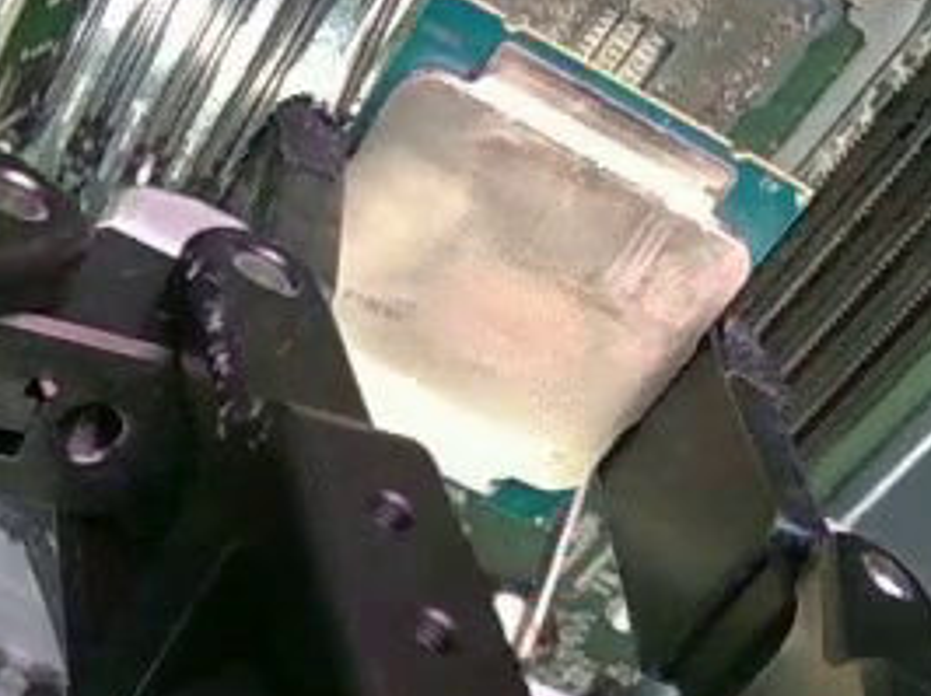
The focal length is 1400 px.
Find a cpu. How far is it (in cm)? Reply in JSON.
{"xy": [540, 274], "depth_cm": 14.4}
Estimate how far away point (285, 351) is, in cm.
10.3
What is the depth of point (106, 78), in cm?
22.4
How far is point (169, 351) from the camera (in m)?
0.108
